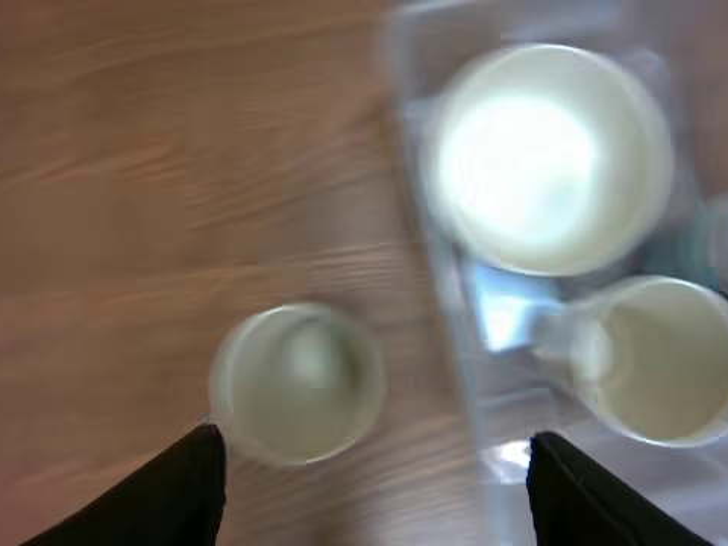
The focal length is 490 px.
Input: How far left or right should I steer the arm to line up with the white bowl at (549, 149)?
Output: 14.3 cm to the right
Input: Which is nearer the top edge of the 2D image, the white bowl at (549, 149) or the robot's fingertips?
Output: The white bowl at (549, 149)
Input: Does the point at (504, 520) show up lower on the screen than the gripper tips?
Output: Yes
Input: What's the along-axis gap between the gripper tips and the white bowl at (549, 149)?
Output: Roughly 35.3 cm
